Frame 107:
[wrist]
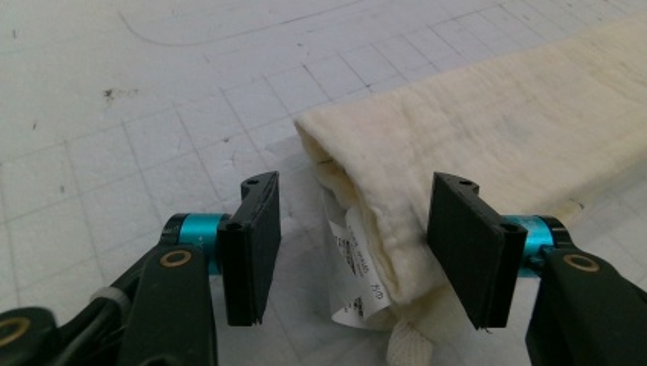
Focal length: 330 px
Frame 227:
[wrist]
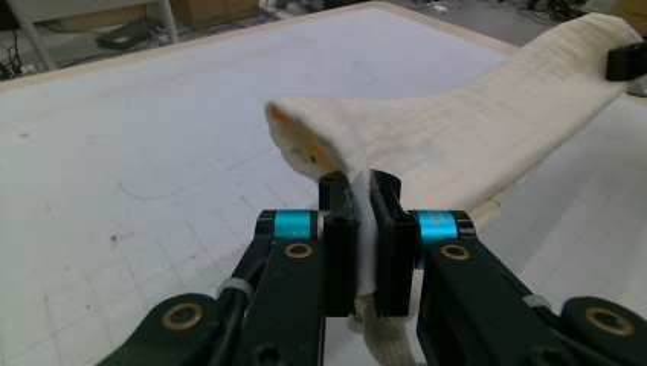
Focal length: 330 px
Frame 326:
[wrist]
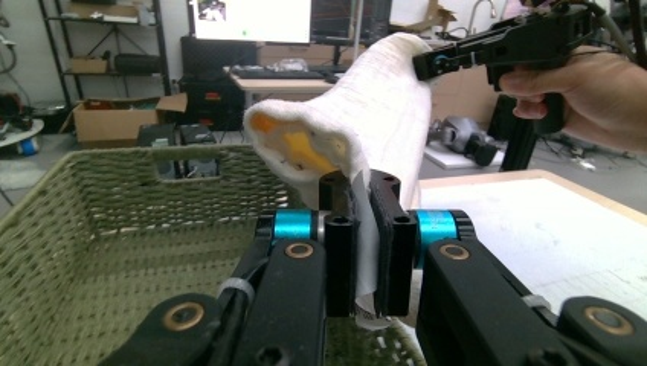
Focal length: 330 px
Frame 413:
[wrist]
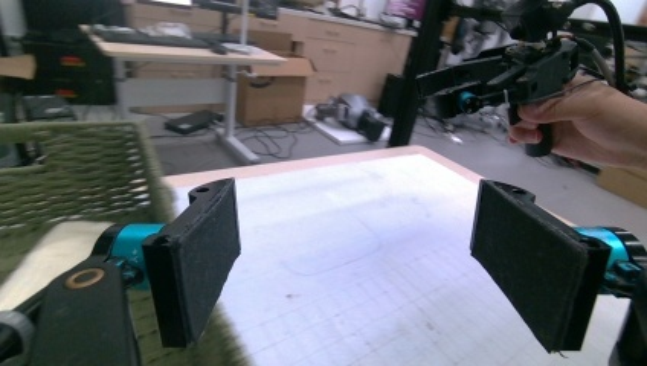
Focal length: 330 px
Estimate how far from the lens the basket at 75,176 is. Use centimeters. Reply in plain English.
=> The range from the camera to the basket at 75,176 is 35.0cm.
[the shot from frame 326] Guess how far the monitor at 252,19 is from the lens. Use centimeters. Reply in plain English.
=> The monitor at 252,19 has a depth from the camera of 168.6cm.
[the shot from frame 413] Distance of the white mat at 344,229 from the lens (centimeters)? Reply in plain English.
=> The image puts the white mat at 344,229 at a depth of 46.2cm.
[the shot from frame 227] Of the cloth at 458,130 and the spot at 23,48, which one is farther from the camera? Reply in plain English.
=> Of the spot at 23,48 and the cloth at 458,130, the one sitting further away is the spot at 23,48.
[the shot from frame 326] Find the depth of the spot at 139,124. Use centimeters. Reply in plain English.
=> From the lens, the spot at 139,124 is about 230.9cm away.
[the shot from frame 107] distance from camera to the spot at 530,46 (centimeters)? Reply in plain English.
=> The distance from the camera to the spot at 530,46 is 18.3cm.
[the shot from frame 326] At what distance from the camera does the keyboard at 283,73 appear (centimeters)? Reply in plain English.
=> From where the picture was taken, the keyboard at 283,73 is about 171.6cm away.
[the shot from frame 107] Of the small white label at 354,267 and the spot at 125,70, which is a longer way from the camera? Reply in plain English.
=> Comparing the spot at 125,70 and the small white label at 354,267, the more distant object is the spot at 125,70.
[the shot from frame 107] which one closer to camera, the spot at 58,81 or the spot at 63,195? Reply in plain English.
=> Between the spot at 58,81 and the spot at 63,195, the one more in the foreground is the spot at 63,195.
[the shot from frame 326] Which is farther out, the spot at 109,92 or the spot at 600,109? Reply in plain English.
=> Looking at the spot at 109,92 and the spot at 600,109, the one further back is the spot at 109,92.
